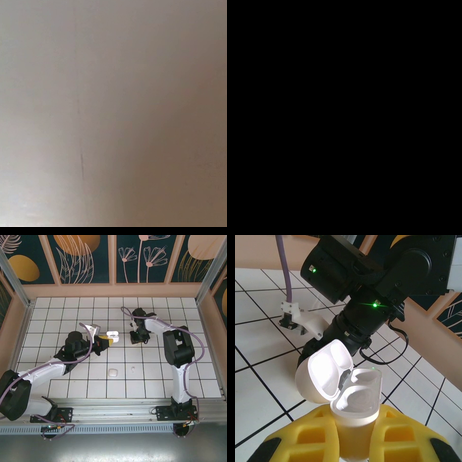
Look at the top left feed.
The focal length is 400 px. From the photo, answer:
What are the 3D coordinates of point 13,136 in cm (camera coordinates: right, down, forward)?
(-2.1, 0.5, 8.9)

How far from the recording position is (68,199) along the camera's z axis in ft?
0.292

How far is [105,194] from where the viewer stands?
0.285 feet

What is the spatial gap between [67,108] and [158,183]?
0.080 ft

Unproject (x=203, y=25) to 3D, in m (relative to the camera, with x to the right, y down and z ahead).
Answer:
(0.017, -0.016, 0.075)

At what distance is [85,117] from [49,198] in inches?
0.82

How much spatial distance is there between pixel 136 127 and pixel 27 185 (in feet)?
0.093

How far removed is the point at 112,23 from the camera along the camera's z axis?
79mm

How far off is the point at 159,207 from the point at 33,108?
0.033 meters

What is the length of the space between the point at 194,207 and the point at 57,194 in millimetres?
30

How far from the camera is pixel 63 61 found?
8.3 centimetres

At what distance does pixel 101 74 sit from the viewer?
8.2 centimetres

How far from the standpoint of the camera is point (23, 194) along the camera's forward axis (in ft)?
0.300

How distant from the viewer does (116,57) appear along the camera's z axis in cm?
8.0

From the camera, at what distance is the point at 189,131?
0.080 m

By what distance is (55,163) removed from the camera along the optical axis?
0.088 meters

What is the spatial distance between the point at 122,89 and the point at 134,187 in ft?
0.069

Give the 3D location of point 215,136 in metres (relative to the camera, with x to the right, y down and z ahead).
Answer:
(0.020, 0.004, 0.078)
